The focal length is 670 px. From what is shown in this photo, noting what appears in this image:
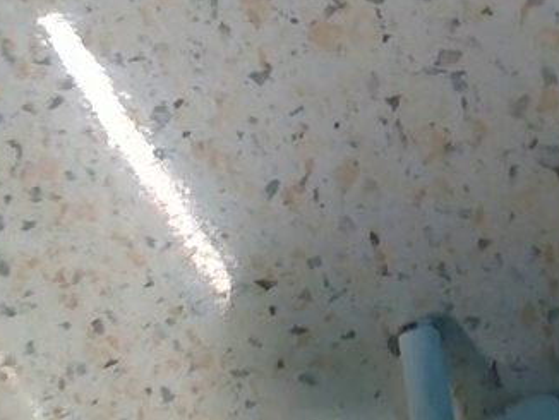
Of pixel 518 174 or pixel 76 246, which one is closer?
pixel 518 174

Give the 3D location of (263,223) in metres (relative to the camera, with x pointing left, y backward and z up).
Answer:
(0.002, -0.106, -0.002)

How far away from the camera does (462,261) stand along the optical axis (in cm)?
9.7

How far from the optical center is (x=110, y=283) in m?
0.118

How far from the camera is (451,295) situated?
9.8 cm

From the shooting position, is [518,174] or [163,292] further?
[163,292]

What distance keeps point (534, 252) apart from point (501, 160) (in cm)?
1.4

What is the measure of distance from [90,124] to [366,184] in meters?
0.046

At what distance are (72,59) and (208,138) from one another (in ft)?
0.083

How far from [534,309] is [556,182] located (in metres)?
0.019

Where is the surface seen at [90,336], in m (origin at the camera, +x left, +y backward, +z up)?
(0.032, -0.121, -0.022)

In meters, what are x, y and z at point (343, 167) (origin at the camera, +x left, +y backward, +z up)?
(-0.010, -0.100, 0.006)

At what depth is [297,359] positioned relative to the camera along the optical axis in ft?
0.357

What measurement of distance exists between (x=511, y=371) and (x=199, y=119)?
6.1 cm

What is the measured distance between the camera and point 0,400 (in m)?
0.131

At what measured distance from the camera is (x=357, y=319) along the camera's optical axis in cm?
10.4

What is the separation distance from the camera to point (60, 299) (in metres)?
0.122

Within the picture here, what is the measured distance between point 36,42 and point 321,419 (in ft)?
0.247

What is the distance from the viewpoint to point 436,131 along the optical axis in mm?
94

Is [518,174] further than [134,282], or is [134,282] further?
[134,282]

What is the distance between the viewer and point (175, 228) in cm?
11.2
